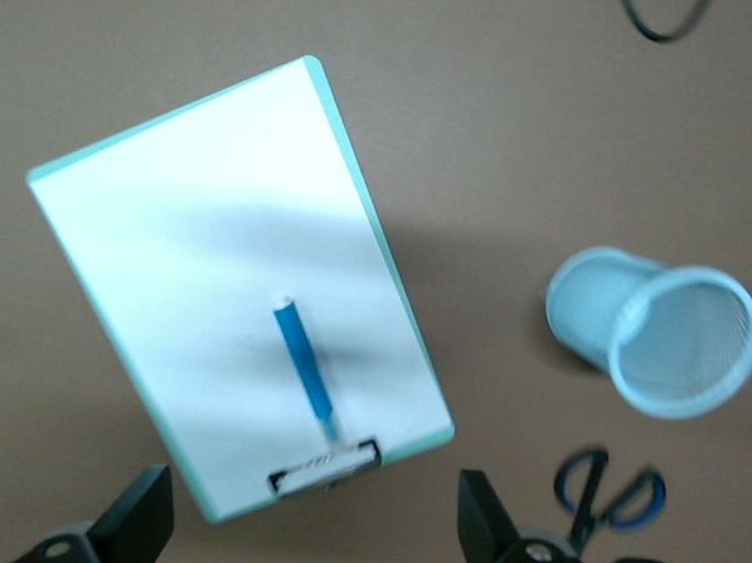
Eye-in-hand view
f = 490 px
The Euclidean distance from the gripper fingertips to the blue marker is 0.206 metres.
